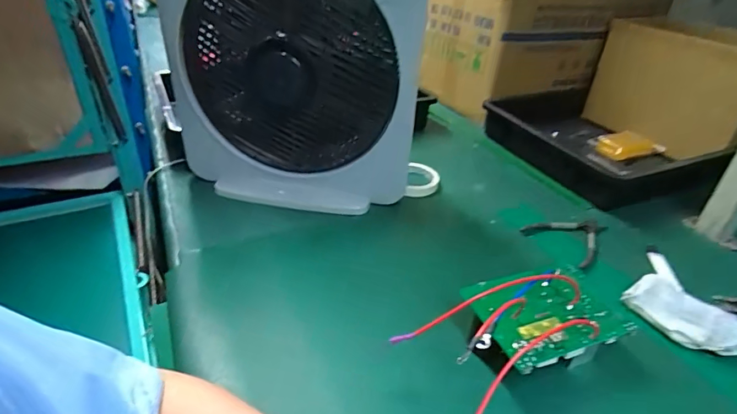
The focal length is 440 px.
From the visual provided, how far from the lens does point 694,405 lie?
0.45m

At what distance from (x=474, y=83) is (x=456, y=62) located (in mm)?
75

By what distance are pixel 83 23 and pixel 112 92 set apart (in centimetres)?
11.5

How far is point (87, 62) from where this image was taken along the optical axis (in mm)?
742

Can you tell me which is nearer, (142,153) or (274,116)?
(274,116)

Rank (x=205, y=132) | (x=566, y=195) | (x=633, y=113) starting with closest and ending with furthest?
(x=205, y=132), (x=566, y=195), (x=633, y=113)

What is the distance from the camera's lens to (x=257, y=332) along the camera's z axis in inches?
23.12

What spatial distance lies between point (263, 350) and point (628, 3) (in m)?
1.03

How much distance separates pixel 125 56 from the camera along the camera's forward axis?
83.8 cm

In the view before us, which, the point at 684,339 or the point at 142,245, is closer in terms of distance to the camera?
the point at 684,339

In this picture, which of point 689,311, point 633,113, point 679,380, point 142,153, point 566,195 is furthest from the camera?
point 633,113

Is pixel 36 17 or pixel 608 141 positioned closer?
pixel 36 17

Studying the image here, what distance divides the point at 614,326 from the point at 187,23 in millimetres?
648

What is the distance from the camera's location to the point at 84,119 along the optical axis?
2.609 ft

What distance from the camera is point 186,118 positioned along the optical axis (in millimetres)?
687

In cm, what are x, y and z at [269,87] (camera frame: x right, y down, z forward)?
(-13.8, -16.7, 61.3)

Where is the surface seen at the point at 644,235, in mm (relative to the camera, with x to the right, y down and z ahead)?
(452, 47, 718)

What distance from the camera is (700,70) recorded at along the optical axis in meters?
1.10

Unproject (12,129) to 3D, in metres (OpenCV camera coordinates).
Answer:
(-0.643, -0.140, 0.791)

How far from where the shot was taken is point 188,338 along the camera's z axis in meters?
0.57

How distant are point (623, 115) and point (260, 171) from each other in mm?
1084

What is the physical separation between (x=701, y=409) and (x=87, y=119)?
988mm

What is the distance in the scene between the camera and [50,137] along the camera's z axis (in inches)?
31.74
